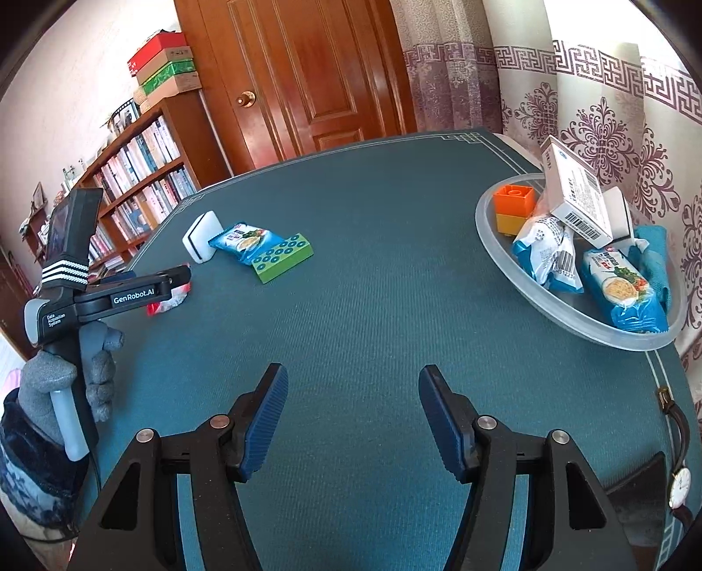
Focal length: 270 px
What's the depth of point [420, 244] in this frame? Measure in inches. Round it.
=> Approx. 10 in.
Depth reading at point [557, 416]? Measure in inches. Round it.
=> Approx. 4 in.
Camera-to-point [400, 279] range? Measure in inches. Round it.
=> Approx. 9 in.
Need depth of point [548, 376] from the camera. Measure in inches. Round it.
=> Approx. 5 in.
